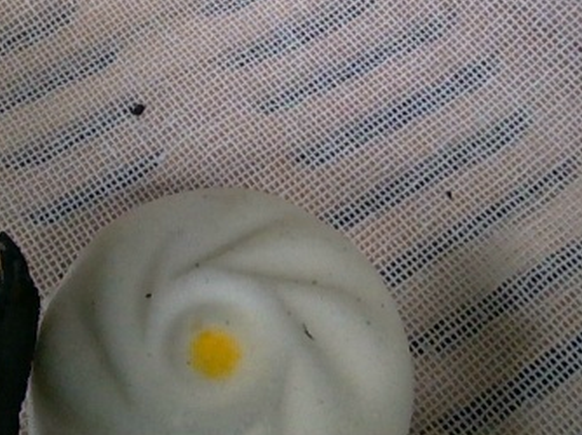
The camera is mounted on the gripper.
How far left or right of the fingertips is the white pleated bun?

0.5 in left, approximately.

